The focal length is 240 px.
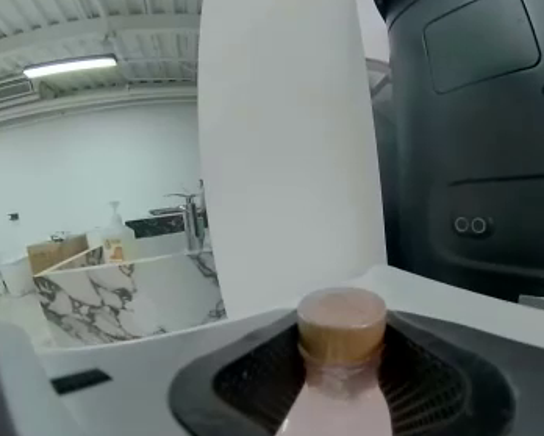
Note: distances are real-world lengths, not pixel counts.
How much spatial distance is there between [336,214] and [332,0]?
340mm

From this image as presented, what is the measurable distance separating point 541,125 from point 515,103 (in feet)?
0.14

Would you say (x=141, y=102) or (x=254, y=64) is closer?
(x=254, y=64)

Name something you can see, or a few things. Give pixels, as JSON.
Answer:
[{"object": "brown wooden cap", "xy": [343, 330]}]

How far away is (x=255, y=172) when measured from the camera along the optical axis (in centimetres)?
27.9

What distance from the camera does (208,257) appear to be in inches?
22.30

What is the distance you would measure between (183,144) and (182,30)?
5.830ft

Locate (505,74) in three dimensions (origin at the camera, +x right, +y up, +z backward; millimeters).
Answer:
(263, 173, -155)

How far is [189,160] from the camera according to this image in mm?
3730

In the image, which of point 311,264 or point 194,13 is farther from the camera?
point 194,13

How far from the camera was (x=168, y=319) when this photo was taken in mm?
551

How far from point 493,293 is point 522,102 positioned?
0.25 meters

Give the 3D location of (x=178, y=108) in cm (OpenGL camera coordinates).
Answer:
(-155.9, 168.7, -363.8)

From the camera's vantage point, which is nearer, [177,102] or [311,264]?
[311,264]

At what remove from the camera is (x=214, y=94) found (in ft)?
0.84

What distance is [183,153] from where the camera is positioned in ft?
12.15

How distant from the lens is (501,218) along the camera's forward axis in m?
0.20

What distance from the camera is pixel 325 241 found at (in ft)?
1.01
